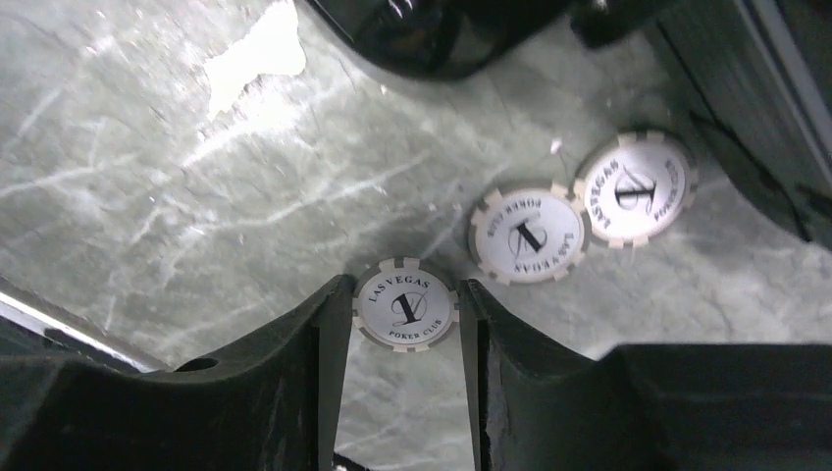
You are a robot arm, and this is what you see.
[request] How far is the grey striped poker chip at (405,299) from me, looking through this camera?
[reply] 6.0 in from the camera.
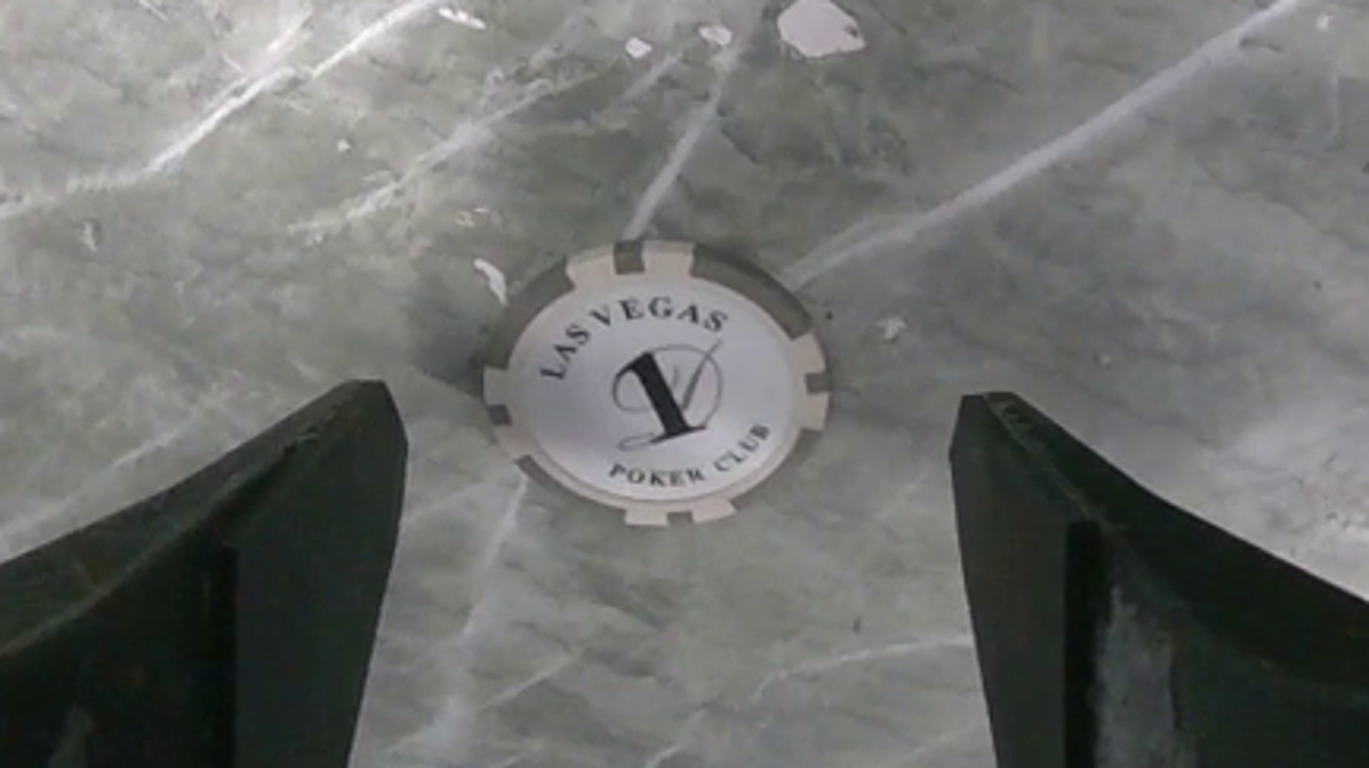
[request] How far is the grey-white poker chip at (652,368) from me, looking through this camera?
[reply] 6.3 in from the camera.
